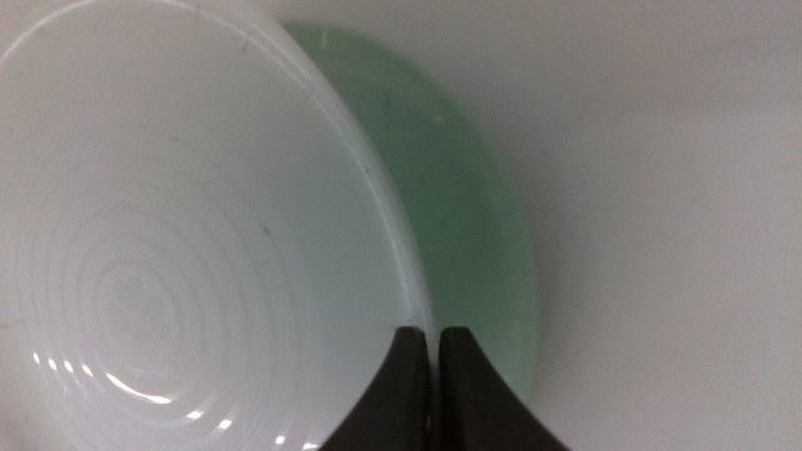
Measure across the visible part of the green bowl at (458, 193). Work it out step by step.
Actual size ~ 12.8 cm
Opposite edges: (363, 37), (533, 371)
Size in pixels = sqrt((533 - 363)**2 + (371 - 37)**2) = 375 px
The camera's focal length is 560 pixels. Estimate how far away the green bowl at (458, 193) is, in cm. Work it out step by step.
Distance from the camera = focal length * actual size / size in pixels = 560 * 12.8 / 375 = 19.1 cm
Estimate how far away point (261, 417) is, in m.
0.137
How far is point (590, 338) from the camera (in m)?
0.172
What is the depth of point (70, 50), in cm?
13.5
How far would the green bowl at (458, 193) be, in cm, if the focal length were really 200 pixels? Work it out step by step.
Distance from the camera = focal length * actual size / size in pixels = 200 * 12.8 / 375 = 6.8 cm
